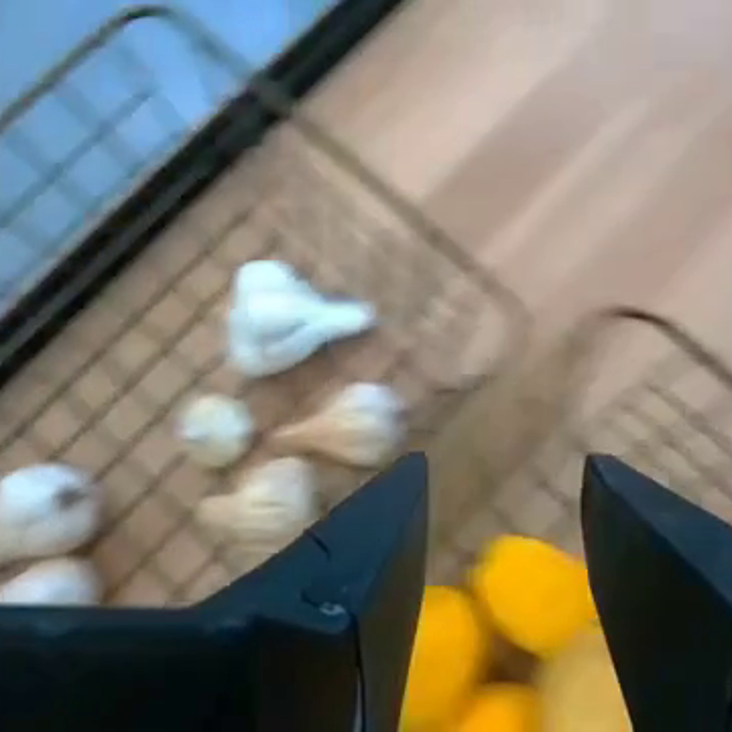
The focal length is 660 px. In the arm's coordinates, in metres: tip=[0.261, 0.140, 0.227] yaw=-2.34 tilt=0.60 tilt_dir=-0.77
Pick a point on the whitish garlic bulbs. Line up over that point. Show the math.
Whitish garlic bulbs: at (289, 316)
Spot straight below the gripper: (455, 523)
Error right in the image ≈ -0.080 m
Error up in the image ≈ 0.097 m
Image right, in the arm's axes = (cos(yaw), sin(yaw)) = (cos(-2.34), sin(-2.34)) = (-0.696, -0.718)
Image up, in the arm's axes = (-sin(yaw), cos(yaw)) = (0.718, -0.696)
Move = error right × image right + error up × image up = -0.080 × (-0.696, -0.718) + 0.097 × (0.718, -0.696) = (0.125, -0.010) m
Target = tip + move = (0.261, 0.140) + (0.125, -0.010) = (0.386, 0.130) m
Distance to move = √(0.125² + (-0.010)²) = 0.125 m
Lined up to begin with (within 0.02 m)? 0.125 ≥ 0.02, so no
